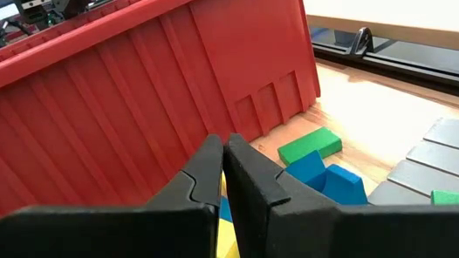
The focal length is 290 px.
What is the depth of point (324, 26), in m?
0.564
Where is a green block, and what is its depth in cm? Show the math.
Position in the image: (321, 140)
Edge pixels: (283, 161), (337, 136)
Size in pixels = √((337 - 283)² + (161 - 136)²) = 60 px
Actual size ≈ 6.4 cm
Depth = focal length × actual size / size in pixels = 290 × 6.4 / 60 = 30.9 cm
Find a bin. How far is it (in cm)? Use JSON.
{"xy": [69, 119], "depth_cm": 24.3}
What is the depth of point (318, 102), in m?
0.388
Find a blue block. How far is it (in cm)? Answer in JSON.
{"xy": [345, 191], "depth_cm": 23.5}
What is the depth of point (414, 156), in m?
0.261
